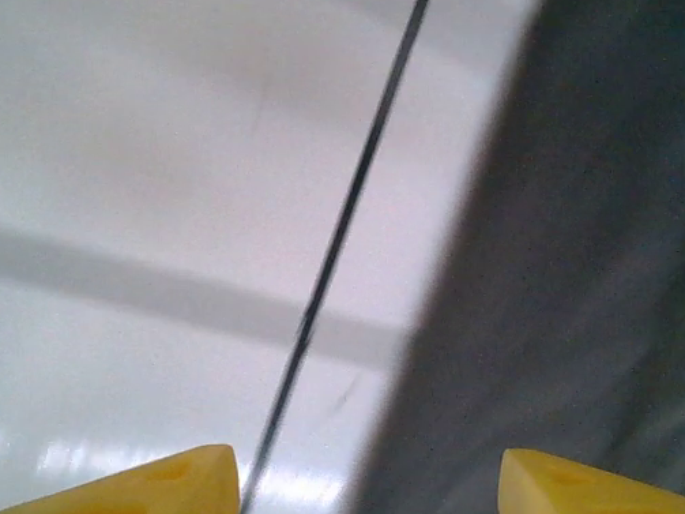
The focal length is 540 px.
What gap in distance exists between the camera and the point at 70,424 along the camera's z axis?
0.482 ft

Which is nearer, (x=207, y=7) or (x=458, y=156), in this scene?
(x=207, y=7)

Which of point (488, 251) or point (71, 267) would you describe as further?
point (488, 251)

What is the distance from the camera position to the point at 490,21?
0.158m

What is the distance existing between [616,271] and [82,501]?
181 millimetres

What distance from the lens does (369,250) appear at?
0.532ft

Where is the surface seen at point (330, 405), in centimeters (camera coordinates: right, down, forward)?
(-0.4, 4.7, 16.9)

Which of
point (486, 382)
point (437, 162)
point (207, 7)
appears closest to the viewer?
point (207, 7)

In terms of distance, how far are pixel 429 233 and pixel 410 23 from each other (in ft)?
0.198

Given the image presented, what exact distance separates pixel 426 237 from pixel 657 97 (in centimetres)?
9.5

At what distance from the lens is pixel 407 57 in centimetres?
15.3

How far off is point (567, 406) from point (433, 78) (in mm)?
129

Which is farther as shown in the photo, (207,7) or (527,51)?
(527,51)

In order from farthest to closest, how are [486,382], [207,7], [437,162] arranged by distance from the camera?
[486,382], [437,162], [207,7]

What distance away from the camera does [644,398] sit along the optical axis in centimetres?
20.9

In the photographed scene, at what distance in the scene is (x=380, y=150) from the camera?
6.16 inches

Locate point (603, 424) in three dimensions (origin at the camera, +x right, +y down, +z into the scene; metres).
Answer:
(0.103, 0.066, 0.205)

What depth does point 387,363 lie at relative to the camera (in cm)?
17.2

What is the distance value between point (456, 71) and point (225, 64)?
0.066 m

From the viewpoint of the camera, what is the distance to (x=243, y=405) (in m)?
0.161

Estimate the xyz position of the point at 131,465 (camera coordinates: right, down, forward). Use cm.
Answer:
(-6.1, 6.0, 15.4)

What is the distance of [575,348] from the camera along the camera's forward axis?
192mm

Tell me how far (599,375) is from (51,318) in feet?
0.606
